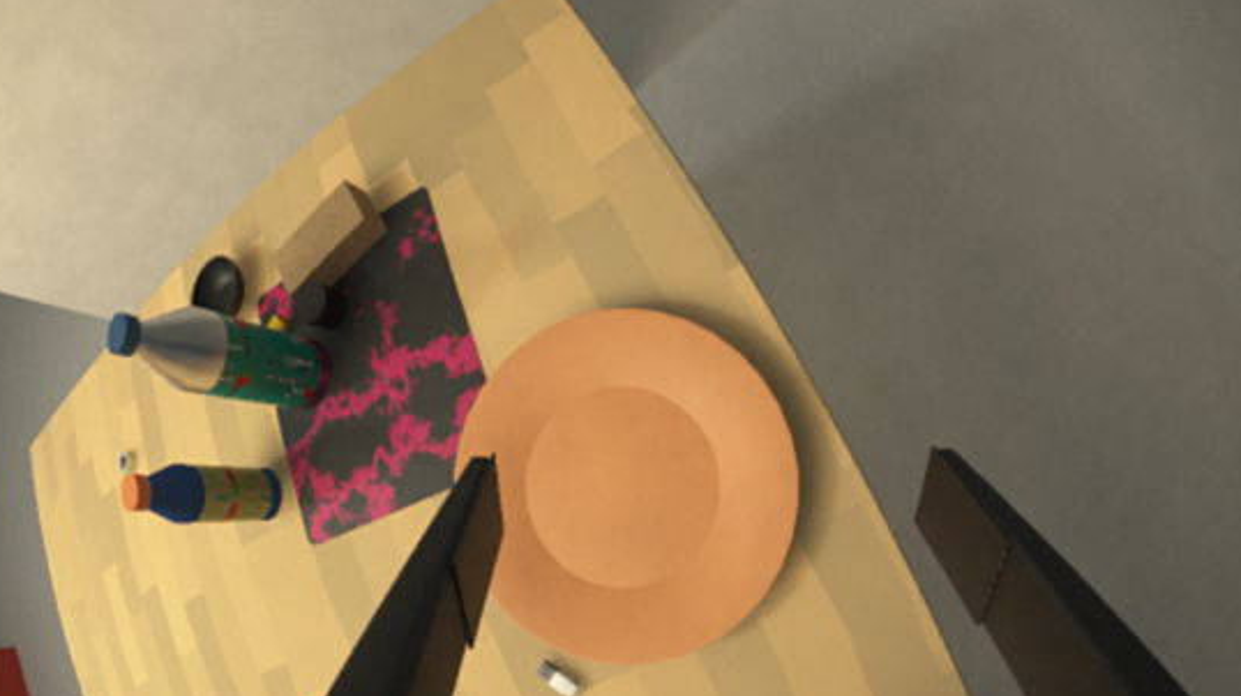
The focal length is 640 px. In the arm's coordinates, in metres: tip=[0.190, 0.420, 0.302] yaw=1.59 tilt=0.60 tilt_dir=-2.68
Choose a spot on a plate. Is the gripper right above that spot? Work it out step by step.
Plate: pixel (633, 485)
Spot straight below the gripper: (786, 471)
Offset right in the picture ≈ -0.103 m
Offset up in the picture ≈ -0.009 m
Picture right, in the arm's axes = (cos(yaw), sin(yaw)) = (cos(1.59), sin(1.59)) = (-0.019, 1.000)
Picture up, in the arm's axes = (-sin(yaw), cos(yaw)) = (-1.000, -0.019)
Move = offset right × picture right + offset up × picture up = -0.103 × (-0.019, 1.000) + (-0.009) × (-1.000, -0.019) = (0.011, -0.103) m
Target = tip + move = (0.190, 0.420) + (0.011, -0.103) = (0.201, 0.317) m
Distance to move = √(0.011² + (-0.103)²) = 0.104 m
Lined up (within 0.02 m)? 0.104 ≥ 0.02, so no
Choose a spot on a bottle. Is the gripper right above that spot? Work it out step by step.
Bottle: pixel (224, 356)
Spot straight below the gripper: (786, 471)
Offset right in the picture ≈ -0.380 m
Offset up in the picture ≈ 0.075 m
Picture right, in the arm's axes = (cos(yaw), sin(yaw)) = (cos(1.59), sin(1.59)) = (-0.019, 1.000)
Picture up, in the arm's axes = (-sin(yaw), cos(yaw)) = (-1.000, -0.019)
Move = offset right × picture right + offset up × picture up = -0.380 × (-0.019, 1.000) + 0.075 × (-1.000, -0.019) = (-0.068, -0.381) m
Target = tip + move = (0.190, 0.420) + (-0.068, -0.381) = (0.122, 0.039) m
Distance to move = √((-0.068)² + (-0.381)²) = 0.387 m
Lined up (within 0.02 m)? 0.387 ≥ 0.02, so no
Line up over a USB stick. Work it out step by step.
USB stick: pixel (559, 678)
Spot straight below the gripper: (786, 471)
Offset right in the picture ≈ -0.156 m
Offset up in the picture ≈ -0.150 m
Picture right, in the arm's axes = (cos(yaw), sin(yaw)) = (cos(1.59), sin(1.59)) = (-0.019, 1.000)
Picture up, in the arm's axes = (-sin(yaw), cos(yaw)) = (-1.000, -0.019)
Move = offset right × picture right + offset up × picture up = -0.156 × (-0.019, 1.000) + (-0.150) × (-1.000, -0.019) = (0.153, -0.153) m
Target = tip + move = (0.190, 0.420) + (0.153, -0.153) = (0.343, 0.267) m
Distance to move = √(0.153² + (-0.153)²) = 0.216 m
Lined up before moving (within 0.02 m)? 0.216 ≥ 0.02, so no
